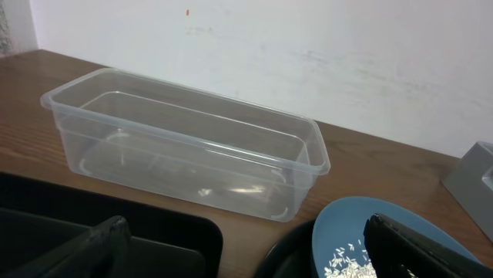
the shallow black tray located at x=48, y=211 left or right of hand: Left
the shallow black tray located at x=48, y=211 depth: 24.7 centimeters
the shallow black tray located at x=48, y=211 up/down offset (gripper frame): Down 10.1 centimeters
